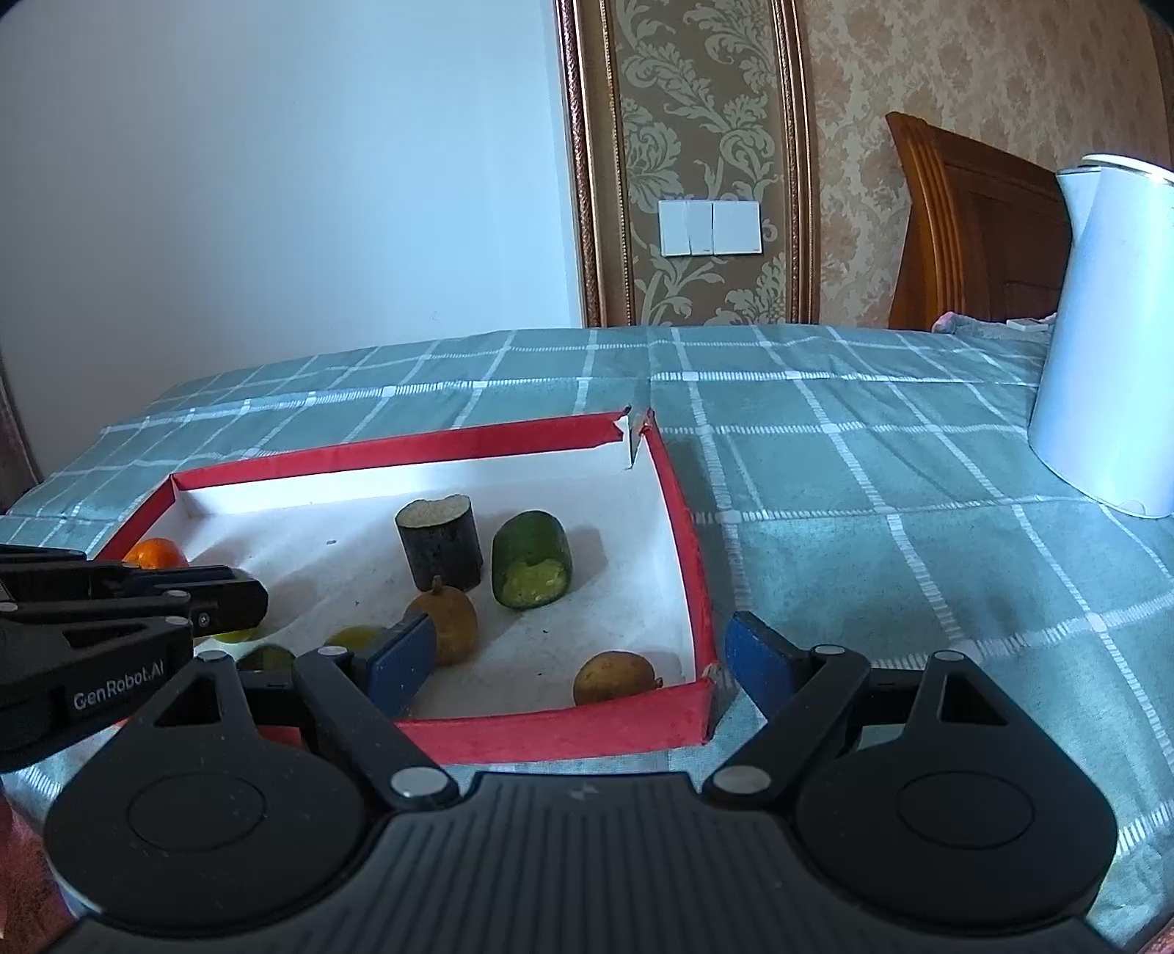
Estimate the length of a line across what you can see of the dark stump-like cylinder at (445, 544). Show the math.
Physical size: about 3.3 cm
Edges: (405, 553), (477, 538)
Size in pixels = sqrt((477 - 405)^2 + (553 - 538)^2) = 74 px
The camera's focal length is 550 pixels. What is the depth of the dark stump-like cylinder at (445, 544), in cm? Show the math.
Distance = focal length * physical size / size in pixels = 550 * 3.3 / 74 = 24.5 cm
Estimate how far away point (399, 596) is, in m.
0.237
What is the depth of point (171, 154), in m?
0.608
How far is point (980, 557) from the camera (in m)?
0.221
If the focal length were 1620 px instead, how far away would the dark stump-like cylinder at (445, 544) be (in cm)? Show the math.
Distance = focal length * physical size / size in pixels = 1620 * 3.3 / 74 = 72.2 cm
